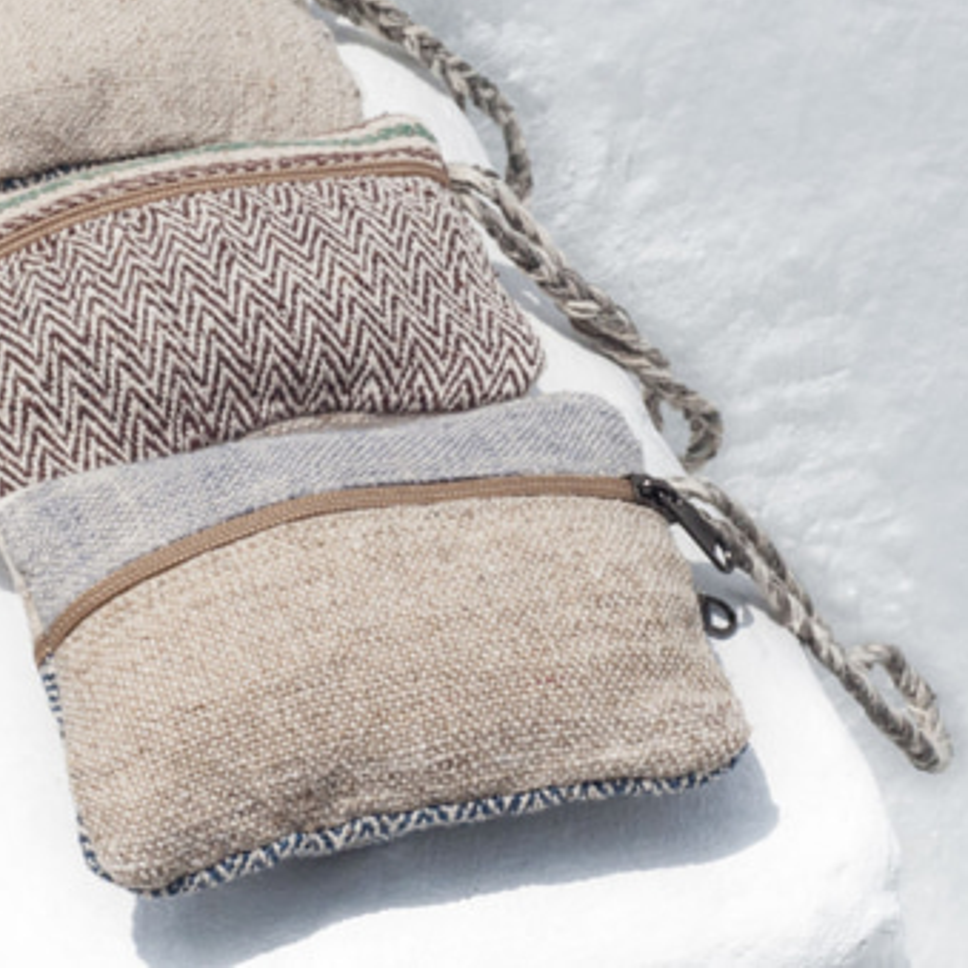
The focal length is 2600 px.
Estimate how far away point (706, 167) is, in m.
0.701
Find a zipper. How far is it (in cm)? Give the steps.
Position in the image: (361, 503)
Opposite edges: (41, 635), (663, 481)
Size in pixels = √((663 − 41)² + (635 − 481)²) = 641 px
Actual size ≈ 12.0 cm
Depth = focal length × actual size ÷ size in pixels = 2600 × 12.0 ÷ 641 = 48.7 cm
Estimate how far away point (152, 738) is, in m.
0.465
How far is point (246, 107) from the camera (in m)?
0.600
